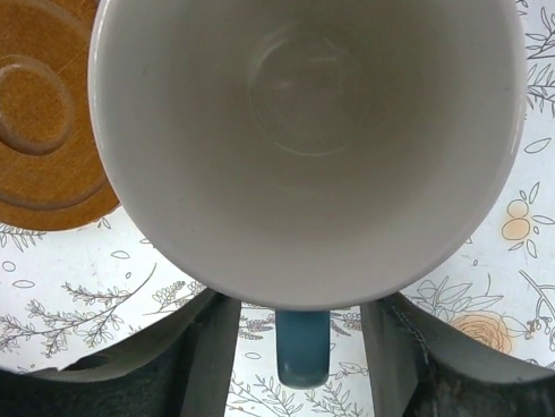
A straight line from the surface at column 494, row 246 to the surface at column 353, row 261 would be 14 centimetres long.
Looking through the camera, the surface at column 494, row 246 is about 20 centimetres away.
Measured from the camera, the closer of the surface at column 453, row 48 and the surface at column 28, row 158 is the surface at column 453, row 48.
